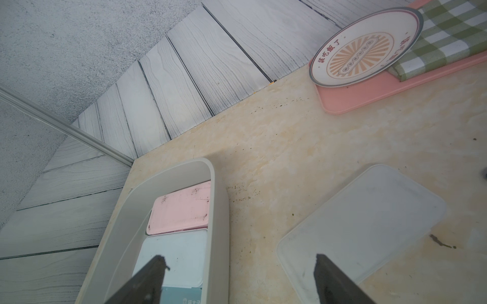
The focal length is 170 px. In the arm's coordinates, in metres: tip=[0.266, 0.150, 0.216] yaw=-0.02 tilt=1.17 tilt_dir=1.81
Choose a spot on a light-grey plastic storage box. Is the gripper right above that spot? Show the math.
Light-grey plastic storage box: pixel (220, 210)
Going straight down, the gripper lands at: (318, 280)
Offset right in the image: about -0.134 m
Offset up in the image: about 0.098 m
Image right, in the arm's axes = (cos(yaw), sin(yaw)) = (cos(-0.02), sin(-0.02)) = (1.000, -0.020)
Image up, in the arm's axes = (-sin(yaw), cos(yaw)) = (0.020, 1.000)
Move = offset right * image right + offset up * image up = -0.134 * (1.000, -0.020) + 0.098 * (0.020, 1.000) = (-0.132, 0.101) m
Target = tip + move = (0.266, 0.150) + (-0.132, 0.101) = (0.134, 0.251) m
Distance to move = sqrt((-0.132)^2 + 0.101^2) = 0.166 m
Lined up (within 0.02 m)? 0.166 >= 0.02, so no
